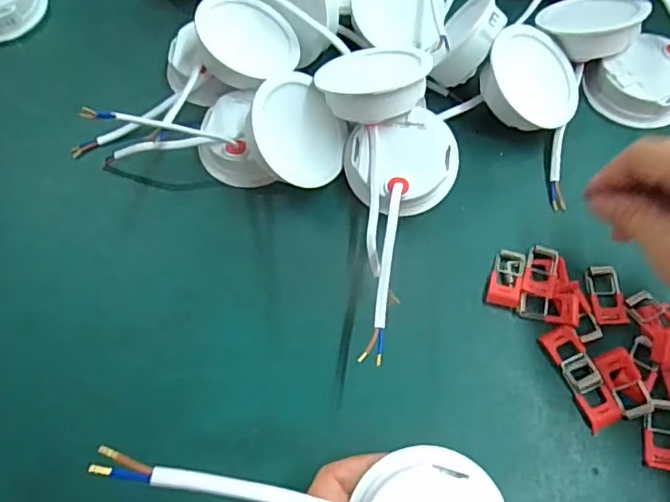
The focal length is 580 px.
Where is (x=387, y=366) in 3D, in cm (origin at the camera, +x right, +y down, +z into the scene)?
(3.0, 6.7, 33.4)

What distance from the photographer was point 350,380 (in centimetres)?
33.3

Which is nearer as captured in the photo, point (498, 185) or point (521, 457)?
point (521, 457)

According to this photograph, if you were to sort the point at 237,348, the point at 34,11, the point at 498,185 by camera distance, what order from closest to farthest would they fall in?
1. the point at 237,348
2. the point at 498,185
3. the point at 34,11

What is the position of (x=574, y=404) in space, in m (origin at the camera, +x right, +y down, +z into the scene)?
(0.133, 0.085, 0.321)

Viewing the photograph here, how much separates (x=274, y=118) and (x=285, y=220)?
66mm

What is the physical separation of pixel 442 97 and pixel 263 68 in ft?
0.421

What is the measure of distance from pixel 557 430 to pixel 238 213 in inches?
9.16

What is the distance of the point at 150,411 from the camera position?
32.9 centimetres

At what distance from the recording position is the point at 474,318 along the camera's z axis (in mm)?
343

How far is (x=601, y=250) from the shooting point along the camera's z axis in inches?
14.06

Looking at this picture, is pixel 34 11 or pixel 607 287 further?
pixel 34 11

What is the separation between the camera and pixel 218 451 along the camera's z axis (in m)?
0.318

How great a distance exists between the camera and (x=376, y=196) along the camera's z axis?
0.351 m

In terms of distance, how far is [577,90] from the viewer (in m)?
0.393

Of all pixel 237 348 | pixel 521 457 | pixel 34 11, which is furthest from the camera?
pixel 34 11

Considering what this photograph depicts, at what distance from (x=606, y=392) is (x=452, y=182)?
0.153m

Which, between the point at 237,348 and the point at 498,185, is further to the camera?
the point at 498,185

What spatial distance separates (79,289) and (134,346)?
0.055 meters

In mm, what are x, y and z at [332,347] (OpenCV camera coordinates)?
(-2, 57, 342)

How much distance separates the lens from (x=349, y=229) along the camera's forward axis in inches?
14.66

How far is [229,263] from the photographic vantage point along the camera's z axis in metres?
0.370

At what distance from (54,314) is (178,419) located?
0.108m
